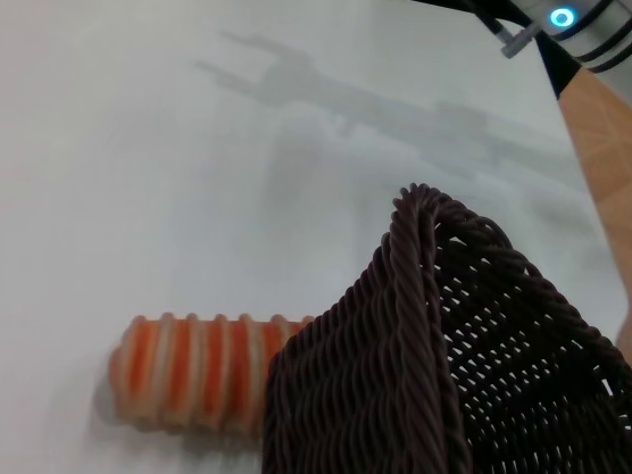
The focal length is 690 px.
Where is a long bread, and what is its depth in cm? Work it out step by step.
Position in the image: (202, 372)
Endpoints: (206, 431), (211, 320)
Span in pixels = sqrt((211 - 206)^2 + (431 - 320)^2) = 111 px
Physical span: about 6.0 cm
Distance from the camera = focal length * physical span / span in pixels = 690 * 6.0 / 111 = 37.3 cm
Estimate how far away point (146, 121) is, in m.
0.54
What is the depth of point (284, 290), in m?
0.45
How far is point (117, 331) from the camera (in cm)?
40.7
